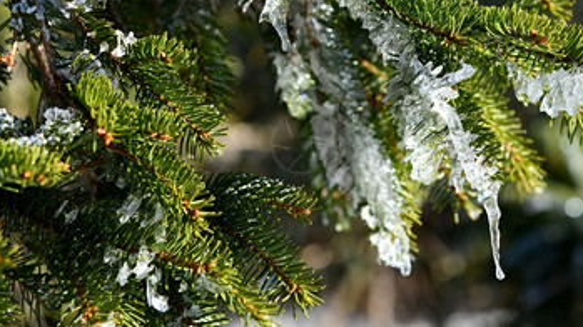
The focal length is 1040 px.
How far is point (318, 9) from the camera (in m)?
0.49
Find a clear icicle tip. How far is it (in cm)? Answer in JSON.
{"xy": [493, 224], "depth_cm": 44.1}
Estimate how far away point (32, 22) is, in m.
0.44
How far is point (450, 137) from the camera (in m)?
0.43
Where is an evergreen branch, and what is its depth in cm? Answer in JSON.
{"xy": [512, 34], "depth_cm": 41.5}
